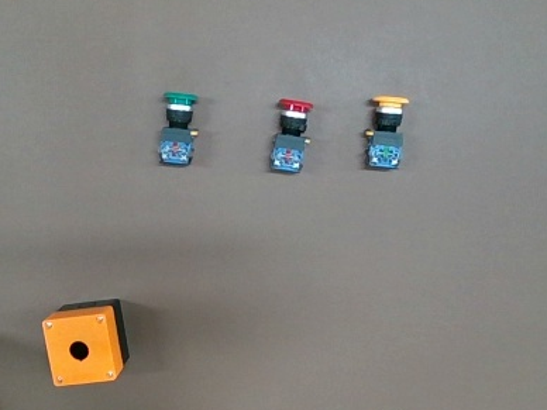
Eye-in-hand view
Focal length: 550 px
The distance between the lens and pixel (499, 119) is 63 centimetres.
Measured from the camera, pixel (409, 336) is 65 centimetres away.
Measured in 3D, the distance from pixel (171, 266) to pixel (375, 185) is 26 centimetres.
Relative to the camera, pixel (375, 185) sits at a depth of 63 centimetres.
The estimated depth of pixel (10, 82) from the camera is 62 centimetres.
